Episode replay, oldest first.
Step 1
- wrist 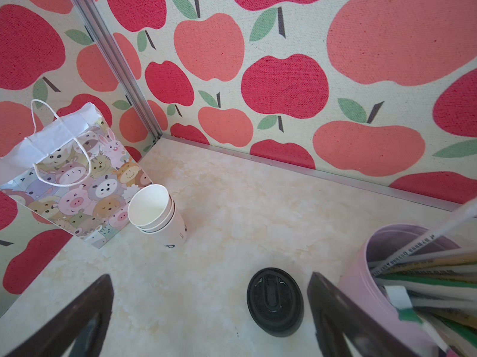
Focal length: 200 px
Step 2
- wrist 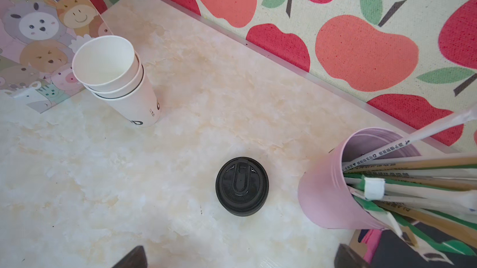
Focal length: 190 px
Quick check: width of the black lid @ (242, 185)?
roughly 88 millimetres
